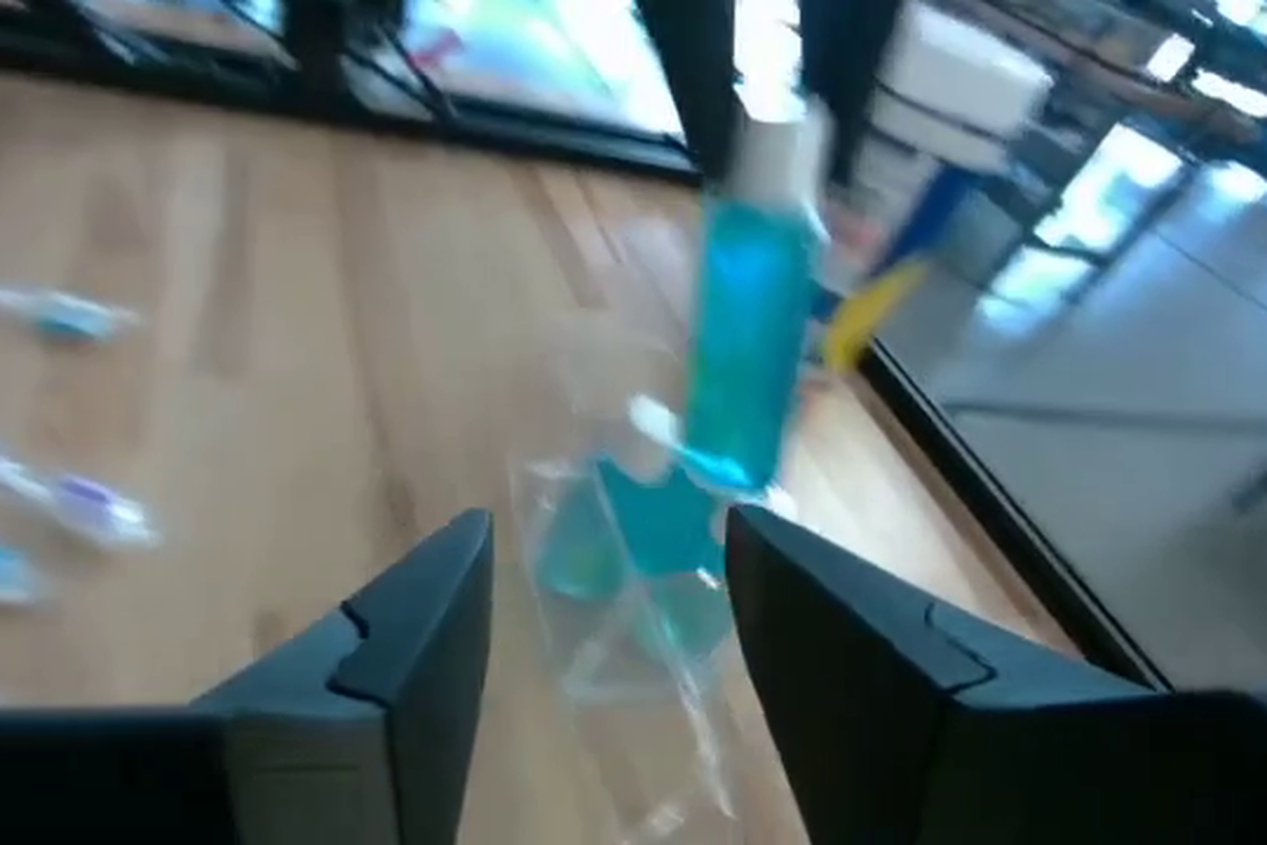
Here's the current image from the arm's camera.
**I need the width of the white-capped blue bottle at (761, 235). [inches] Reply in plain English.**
Side to side, the width of the white-capped blue bottle at (761, 235) is about 1.0 in.

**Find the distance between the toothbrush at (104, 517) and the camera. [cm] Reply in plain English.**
Seen from the camera, the toothbrush at (104, 517) lies at a depth of 27.0 cm.

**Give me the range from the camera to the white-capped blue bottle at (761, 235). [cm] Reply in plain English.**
The range from the camera to the white-capped blue bottle at (761, 235) is 16.4 cm.

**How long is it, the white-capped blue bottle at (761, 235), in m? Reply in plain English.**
The overall length of the white-capped blue bottle at (761, 235) works out to 0.092 m.

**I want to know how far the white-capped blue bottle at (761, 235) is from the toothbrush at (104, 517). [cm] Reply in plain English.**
The actual distance between the white-capped blue bottle at (761, 235) and the toothbrush at (104, 517) is close to 24.3 cm.

